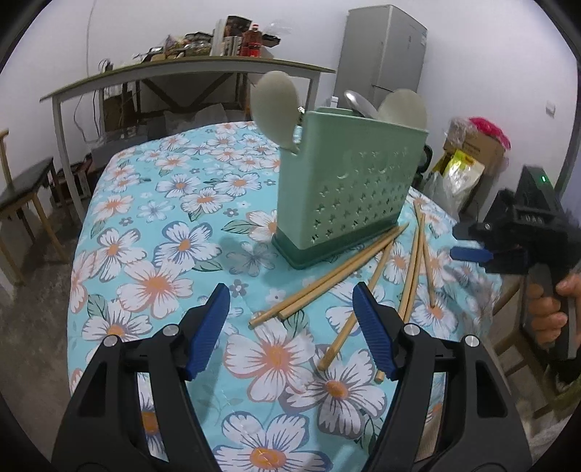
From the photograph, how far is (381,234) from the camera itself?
277mm

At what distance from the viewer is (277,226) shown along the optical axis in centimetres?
23.0

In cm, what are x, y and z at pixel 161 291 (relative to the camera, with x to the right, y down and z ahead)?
(-11.1, 5.1, 16.2)

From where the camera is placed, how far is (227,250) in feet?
0.70

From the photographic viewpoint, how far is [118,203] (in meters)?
0.23

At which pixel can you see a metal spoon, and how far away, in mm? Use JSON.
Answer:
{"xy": [358, 104], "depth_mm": 220}

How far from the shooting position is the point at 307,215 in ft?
0.60

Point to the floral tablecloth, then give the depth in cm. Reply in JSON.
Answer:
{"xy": [153, 225], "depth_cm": 22.0}

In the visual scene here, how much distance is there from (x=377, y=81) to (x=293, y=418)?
2.12m

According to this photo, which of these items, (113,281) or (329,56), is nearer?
(113,281)

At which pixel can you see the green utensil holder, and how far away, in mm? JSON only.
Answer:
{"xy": [349, 182], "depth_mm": 184}

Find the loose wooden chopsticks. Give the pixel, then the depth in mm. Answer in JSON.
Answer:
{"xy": [327, 281], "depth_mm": 197}

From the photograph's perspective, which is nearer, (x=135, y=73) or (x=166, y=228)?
(x=166, y=228)

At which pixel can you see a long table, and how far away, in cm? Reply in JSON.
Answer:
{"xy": [181, 65], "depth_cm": 54.3}

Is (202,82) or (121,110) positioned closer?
(121,110)

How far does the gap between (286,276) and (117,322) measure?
15.6 cm

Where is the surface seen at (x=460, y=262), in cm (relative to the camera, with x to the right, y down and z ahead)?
(24.3, 4.6, 25.2)

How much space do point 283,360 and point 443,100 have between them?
2.43 meters

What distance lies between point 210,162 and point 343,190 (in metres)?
0.27

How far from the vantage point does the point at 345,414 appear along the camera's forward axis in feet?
0.35

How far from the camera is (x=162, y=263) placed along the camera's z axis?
0.18m

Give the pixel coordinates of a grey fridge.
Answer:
(385, 47)

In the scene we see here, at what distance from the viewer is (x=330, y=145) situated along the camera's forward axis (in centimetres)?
14.9
